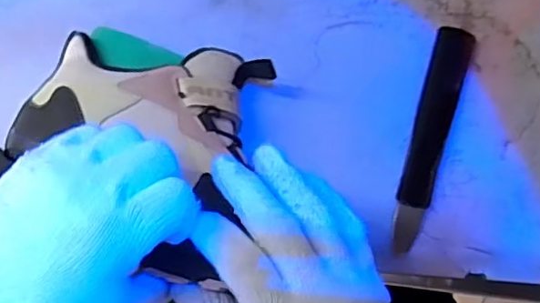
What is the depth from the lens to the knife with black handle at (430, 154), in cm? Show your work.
Edges: (459, 28), (398, 255)
Actual size parallel to the image plane ~ 17.2 cm
Size in pixels = sqrt((459 - 398)**2 + (255 - 28)**2) = 235 px
Focal length ~ 580 px
Distance = focal length * actual size / size in pixels = 580 * 17.2 / 235 = 42.5 cm
